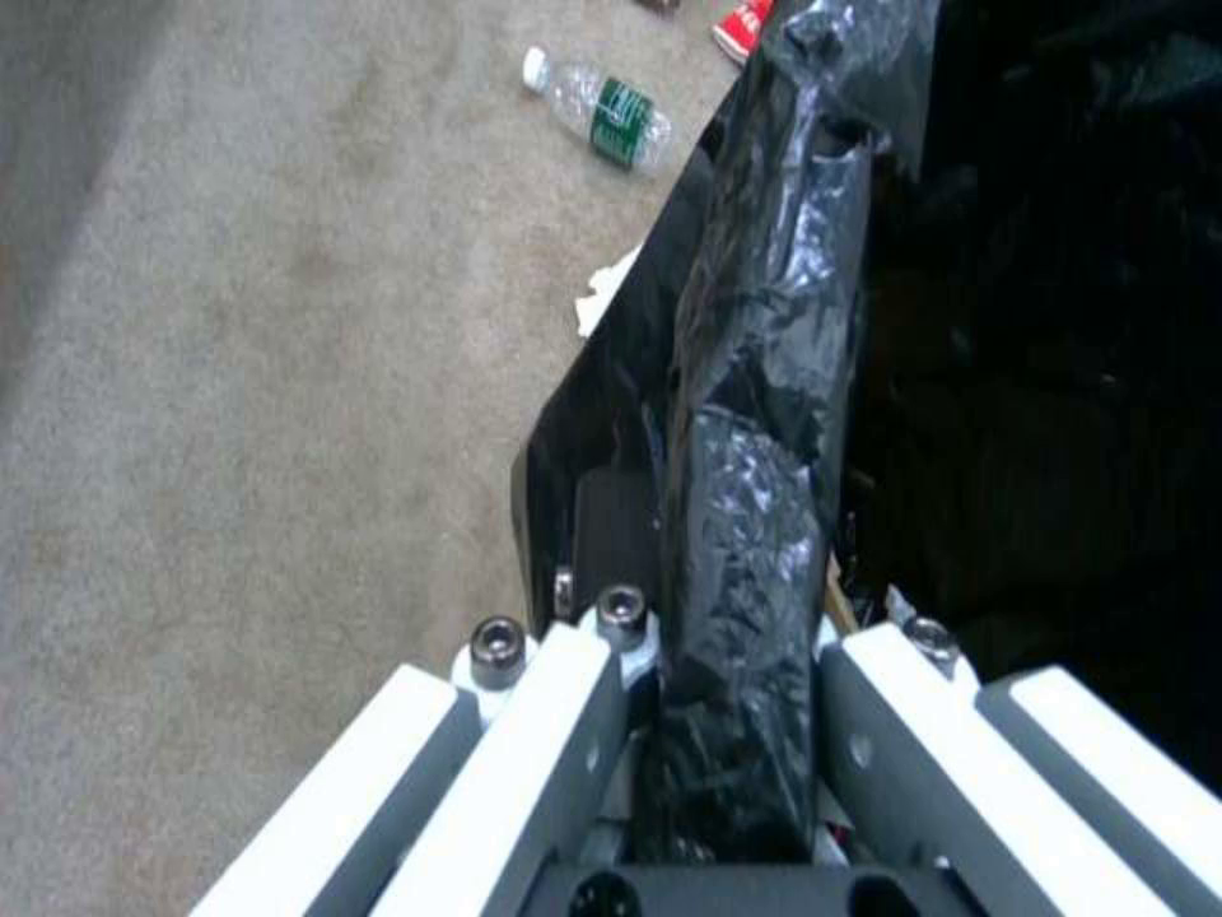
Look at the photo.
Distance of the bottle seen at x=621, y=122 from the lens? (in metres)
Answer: The depth is 0.662 m.
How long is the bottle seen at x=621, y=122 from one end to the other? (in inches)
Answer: Roughly 6.6 in at its longest.
